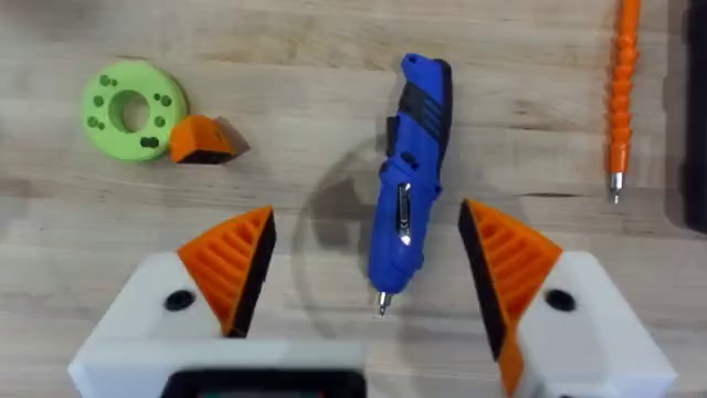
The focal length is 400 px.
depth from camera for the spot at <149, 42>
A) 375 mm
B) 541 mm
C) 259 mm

A) 375 mm

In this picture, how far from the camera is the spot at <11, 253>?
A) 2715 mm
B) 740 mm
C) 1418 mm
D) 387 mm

D) 387 mm

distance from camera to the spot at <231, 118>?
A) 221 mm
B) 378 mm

B) 378 mm

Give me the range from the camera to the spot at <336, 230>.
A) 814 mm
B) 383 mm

B) 383 mm

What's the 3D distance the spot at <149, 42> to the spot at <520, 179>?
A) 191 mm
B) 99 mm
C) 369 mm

C) 369 mm

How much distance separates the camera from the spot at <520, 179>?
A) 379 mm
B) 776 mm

A) 379 mm

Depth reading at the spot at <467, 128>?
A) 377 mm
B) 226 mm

A) 377 mm

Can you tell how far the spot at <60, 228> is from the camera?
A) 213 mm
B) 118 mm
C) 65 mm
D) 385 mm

D) 385 mm

